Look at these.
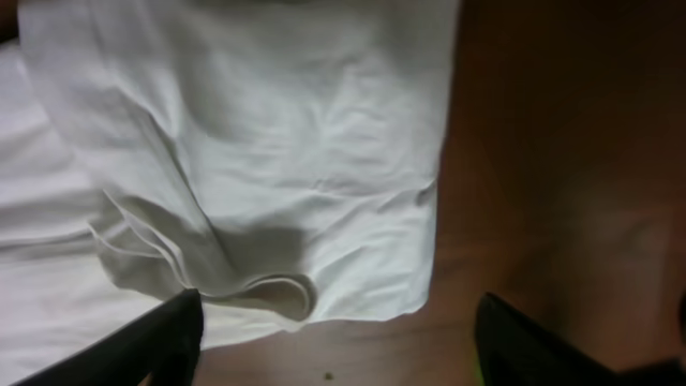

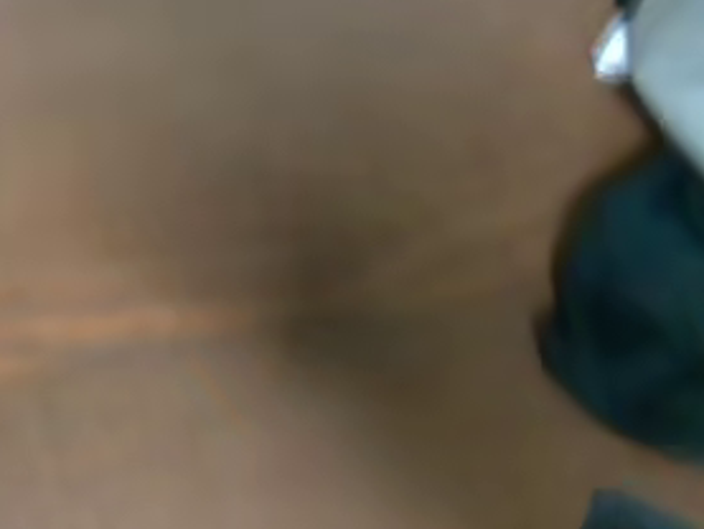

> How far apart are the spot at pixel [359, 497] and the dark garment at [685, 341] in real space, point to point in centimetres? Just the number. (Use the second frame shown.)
14.5
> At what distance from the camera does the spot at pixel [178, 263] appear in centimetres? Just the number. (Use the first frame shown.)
16.6
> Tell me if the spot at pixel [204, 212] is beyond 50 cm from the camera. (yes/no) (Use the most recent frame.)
No.
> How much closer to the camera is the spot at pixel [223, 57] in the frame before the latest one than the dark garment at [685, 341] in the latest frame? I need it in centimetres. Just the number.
23.8
